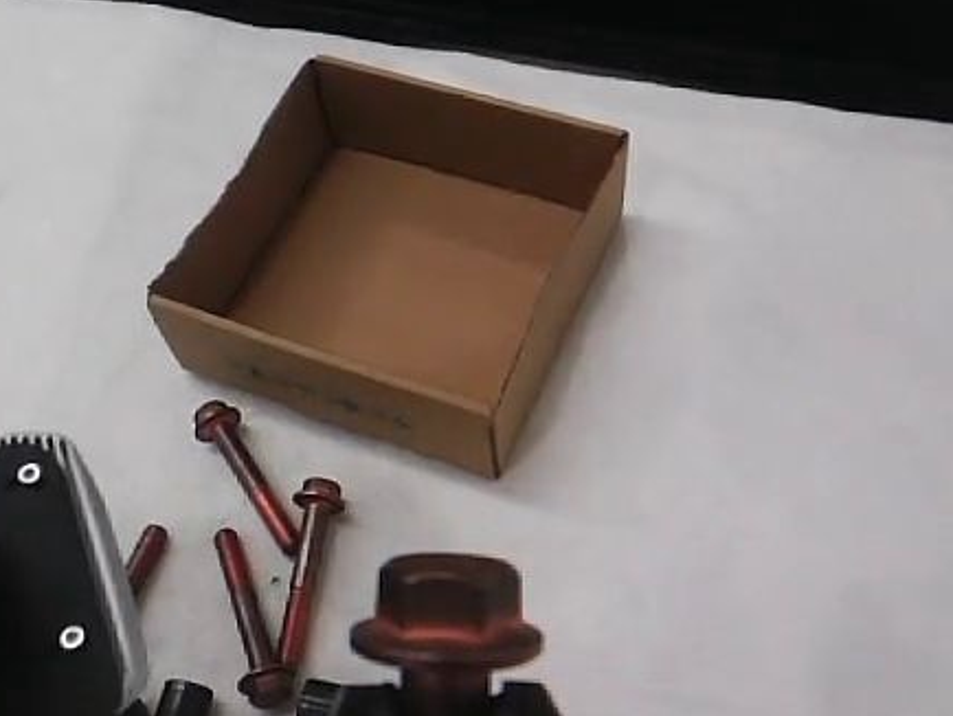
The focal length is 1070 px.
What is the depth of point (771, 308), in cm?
45.6
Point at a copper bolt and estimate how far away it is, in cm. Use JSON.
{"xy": [444, 613], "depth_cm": 10.6}
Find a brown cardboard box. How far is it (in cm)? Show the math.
Position in the image: (321, 392)
Opposite edges: (226, 186), (577, 314)
Size in pixels = sqrt((577 - 226)**2 + (314 - 186)**2) = 374 px
Real size ~ 15.6 cm
Distance from the camera = focal length * real size / size in pixels = 1070 * 15.6 / 374 = 44.6 cm
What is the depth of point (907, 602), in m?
0.390
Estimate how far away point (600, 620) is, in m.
0.396
